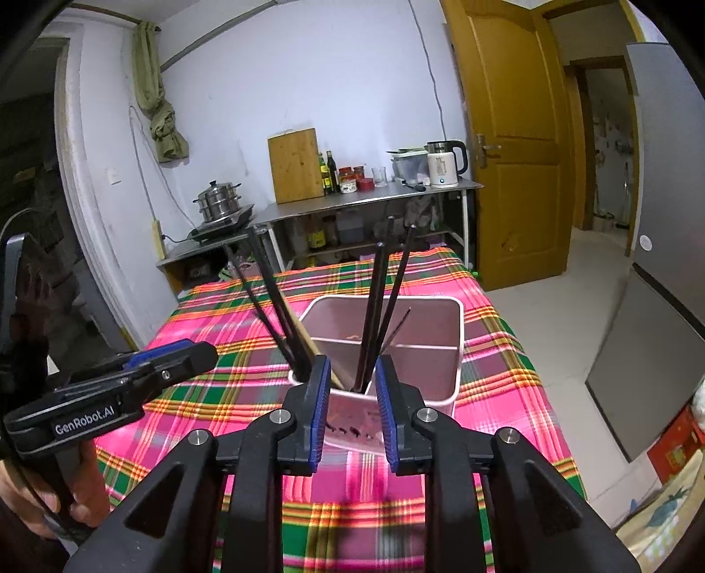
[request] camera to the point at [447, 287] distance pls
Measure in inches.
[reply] 20 inches
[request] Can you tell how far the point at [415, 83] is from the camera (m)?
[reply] 1.26 meters
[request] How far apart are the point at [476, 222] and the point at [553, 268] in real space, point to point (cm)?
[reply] 78 centimeters
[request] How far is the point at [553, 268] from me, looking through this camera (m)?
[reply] 1.56 meters
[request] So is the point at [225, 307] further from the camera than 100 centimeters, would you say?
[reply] No
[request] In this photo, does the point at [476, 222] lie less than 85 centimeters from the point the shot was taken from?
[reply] No
